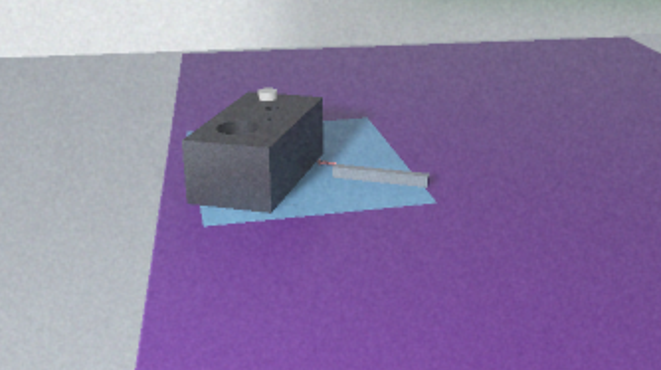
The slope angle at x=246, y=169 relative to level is 90°.
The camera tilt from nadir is 67°.
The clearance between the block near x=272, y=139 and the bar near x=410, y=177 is 0.03m.
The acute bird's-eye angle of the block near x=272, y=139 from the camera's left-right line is 73°.
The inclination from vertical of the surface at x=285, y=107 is 90°.
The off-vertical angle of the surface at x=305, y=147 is 0°.
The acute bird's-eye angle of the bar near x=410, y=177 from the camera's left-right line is 17°.
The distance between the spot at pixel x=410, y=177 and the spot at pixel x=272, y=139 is 0.17m.
